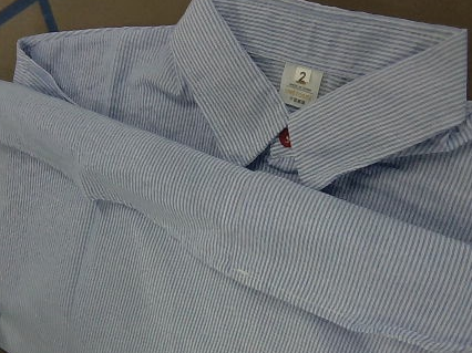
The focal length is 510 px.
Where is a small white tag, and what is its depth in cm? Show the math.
Pixel: (300, 82)
Edge pixels: (294, 105), (305, 66)
Size in the image = √((305 - 294)² + (105 - 66)²) = 41 px
True size ≈ 2.3 cm
Depth = focal length · true size / size in the image = 510 · 2.3 / 41 = 28.6 cm
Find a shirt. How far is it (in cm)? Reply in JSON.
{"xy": [337, 296], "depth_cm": 30.1}
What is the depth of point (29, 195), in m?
0.431
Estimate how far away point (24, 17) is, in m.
0.403
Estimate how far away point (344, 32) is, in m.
0.292
